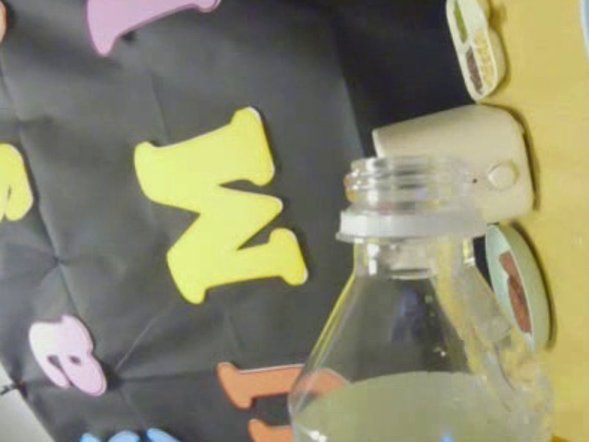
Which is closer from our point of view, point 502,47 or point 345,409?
point 345,409

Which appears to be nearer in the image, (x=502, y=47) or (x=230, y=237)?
(x=502, y=47)

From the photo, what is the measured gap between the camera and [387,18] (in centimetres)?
69.7

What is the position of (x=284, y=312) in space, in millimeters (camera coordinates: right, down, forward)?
(-24, 197, 907)

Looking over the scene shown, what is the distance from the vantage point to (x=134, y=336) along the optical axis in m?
1.018

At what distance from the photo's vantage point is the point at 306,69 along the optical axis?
0.757 m

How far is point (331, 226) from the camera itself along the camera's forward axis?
32.80 inches

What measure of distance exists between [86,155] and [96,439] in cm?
92.3

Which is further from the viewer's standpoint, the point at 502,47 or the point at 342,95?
the point at 342,95

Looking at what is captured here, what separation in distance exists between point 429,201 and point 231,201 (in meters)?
0.791

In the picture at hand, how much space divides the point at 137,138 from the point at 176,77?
5.97 inches

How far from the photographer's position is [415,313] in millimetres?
86

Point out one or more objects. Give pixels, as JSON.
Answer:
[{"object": "round tin", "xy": [517, 286]}, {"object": "small oval dish", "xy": [474, 39]}, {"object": "clear plastic bottle", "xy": [423, 441]}]

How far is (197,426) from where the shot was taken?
1.067m

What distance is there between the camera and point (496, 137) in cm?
44.0

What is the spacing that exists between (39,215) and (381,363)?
1.091 m

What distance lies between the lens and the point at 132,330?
101.4cm

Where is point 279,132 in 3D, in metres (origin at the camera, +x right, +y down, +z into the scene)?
(-0.030, -0.169, 0.803)
